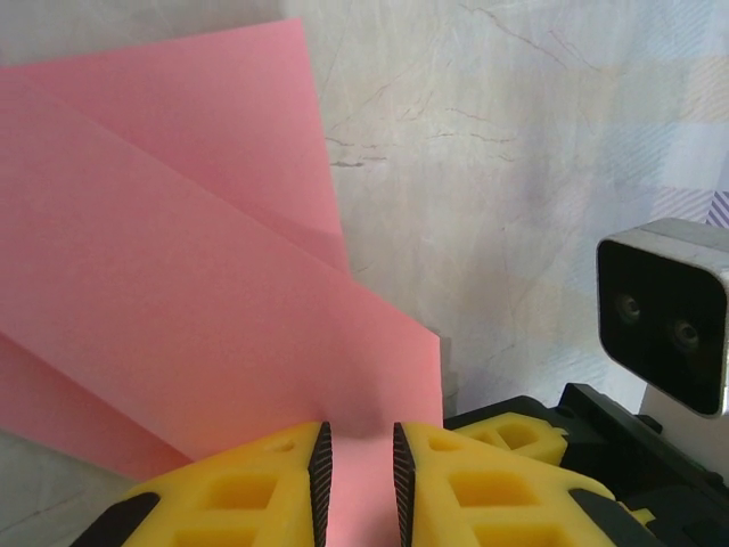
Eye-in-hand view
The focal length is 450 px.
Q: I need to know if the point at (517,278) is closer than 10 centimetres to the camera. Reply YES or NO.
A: NO
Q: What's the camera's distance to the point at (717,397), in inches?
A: 4.4 inches
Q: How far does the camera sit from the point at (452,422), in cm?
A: 14.7 centimetres
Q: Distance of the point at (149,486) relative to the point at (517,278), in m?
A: 0.149 metres
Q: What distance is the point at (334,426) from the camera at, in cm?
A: 10.2 centimetres
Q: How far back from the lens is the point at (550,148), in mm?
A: 170 millimetres
